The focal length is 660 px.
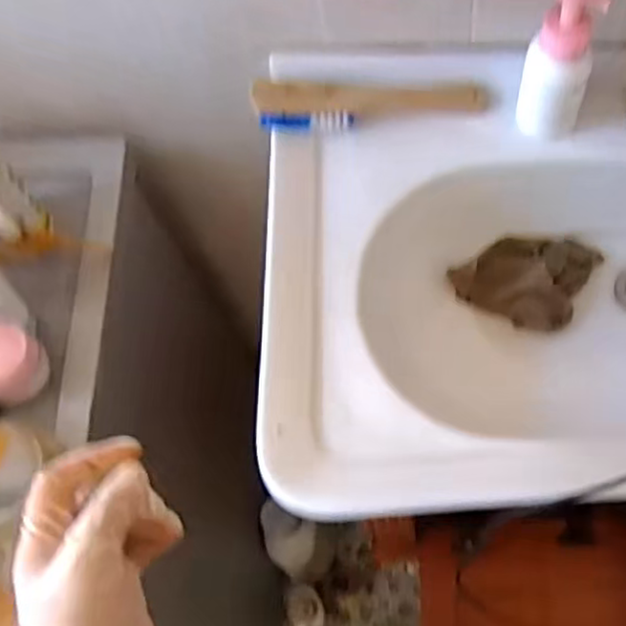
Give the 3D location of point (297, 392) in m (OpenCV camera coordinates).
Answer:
(-0.009, 0.071, 0.584)

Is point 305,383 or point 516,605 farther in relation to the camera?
point 516,605

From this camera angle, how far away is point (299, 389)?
58.7 cm

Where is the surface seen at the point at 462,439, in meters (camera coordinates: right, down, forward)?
(0.133, 0.113, 0.564)

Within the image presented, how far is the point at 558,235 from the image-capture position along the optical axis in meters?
0.73

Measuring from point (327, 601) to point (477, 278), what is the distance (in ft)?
2.40

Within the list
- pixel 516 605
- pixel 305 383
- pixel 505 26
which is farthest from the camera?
pixel 516 605

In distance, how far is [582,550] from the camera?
0.91m

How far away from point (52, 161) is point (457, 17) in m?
0.47

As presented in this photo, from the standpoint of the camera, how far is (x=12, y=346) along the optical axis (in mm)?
637

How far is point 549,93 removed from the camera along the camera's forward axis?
63.5cm

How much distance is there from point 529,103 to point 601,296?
0.733ft

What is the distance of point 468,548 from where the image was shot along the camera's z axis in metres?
0.93

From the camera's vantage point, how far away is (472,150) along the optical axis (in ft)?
2.33

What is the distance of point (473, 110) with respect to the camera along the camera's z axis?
699 mm

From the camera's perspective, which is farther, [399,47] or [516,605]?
[516,605]

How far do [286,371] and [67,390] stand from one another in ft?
0.69

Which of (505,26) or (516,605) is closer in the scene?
(505,26)

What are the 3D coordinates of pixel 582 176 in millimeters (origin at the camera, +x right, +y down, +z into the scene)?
(300, -153, 705)

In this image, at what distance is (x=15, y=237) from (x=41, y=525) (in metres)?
0.40

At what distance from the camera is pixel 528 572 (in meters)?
0.92

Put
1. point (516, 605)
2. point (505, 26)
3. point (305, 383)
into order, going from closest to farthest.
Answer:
point (305, 383) < point (505, 26) < point (516, 605)

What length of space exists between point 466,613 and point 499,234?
57.1cm
